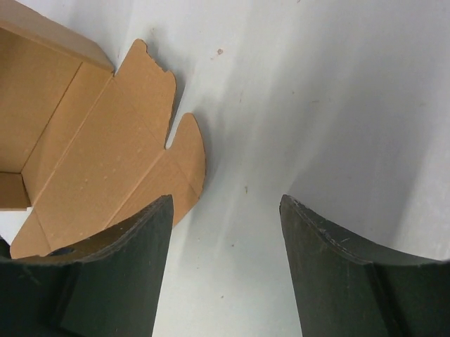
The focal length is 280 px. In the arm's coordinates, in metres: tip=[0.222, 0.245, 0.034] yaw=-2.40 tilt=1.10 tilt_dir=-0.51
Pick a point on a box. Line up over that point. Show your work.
Box: pixel (86, 161)
Spot straight below the gripper: (249, 195)
Gap right in the picture ≈ -0.152 m
Gap up in the picture ≈ 0.031 m
Picture right, in the arm's axes = (cos(yaw), sin(yaw)) = (cos(-2.40), sin(-2.40)) = (-0.737, -0.675)
Picture up, in the arm's axes = (-sin(yaw), cos(yaw)) = (0.675, -0.737)
Move = gap right · picture right + gap up · picture up = -0.152 · (-0.737, -0.675) + 0.031 · (0.675, -0.737) = (0.133, 0.080) m
Target = tip + move = (0.222, 0.245) + (0.133, 0.080) = (0.355, 0.325) m
Length of the move = √(0.133² + 0.080²) = 0.155 m
Lined up before the move (within 0.02 m)? 0.155 ≥ 0.02, so no
